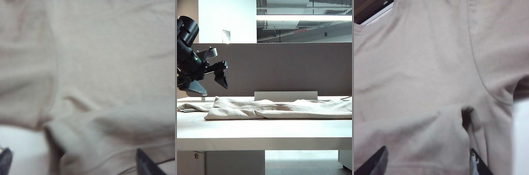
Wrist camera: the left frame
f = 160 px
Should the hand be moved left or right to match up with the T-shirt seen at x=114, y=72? right
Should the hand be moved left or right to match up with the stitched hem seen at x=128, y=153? right
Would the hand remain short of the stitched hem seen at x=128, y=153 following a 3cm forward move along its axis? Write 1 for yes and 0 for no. 1
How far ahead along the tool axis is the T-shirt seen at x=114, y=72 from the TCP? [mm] 151
